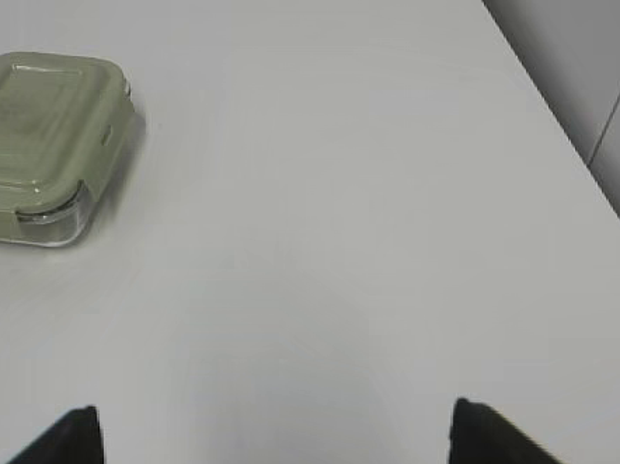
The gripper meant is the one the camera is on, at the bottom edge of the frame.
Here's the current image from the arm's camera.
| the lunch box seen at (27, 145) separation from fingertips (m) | 0.346 |
